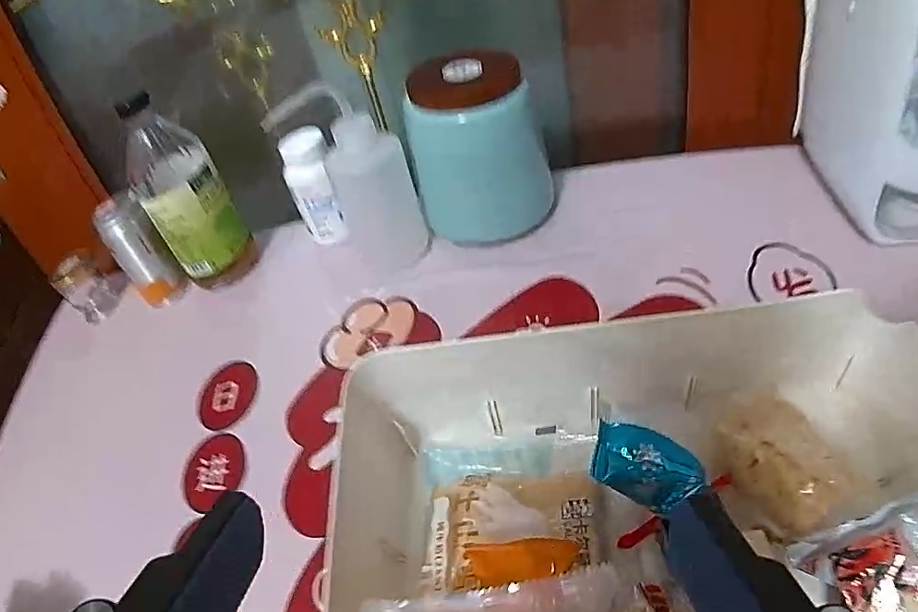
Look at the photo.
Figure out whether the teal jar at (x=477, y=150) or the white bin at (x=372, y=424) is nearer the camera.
The white bin is closest.

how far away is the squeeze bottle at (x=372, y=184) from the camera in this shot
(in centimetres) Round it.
The depth is 41 centimetres.

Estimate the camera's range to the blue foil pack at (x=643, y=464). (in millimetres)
Close to 254 millimetres.

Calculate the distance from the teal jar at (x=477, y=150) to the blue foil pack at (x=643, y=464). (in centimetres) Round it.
I'd say 25 centimetres.

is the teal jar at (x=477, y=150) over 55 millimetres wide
yes

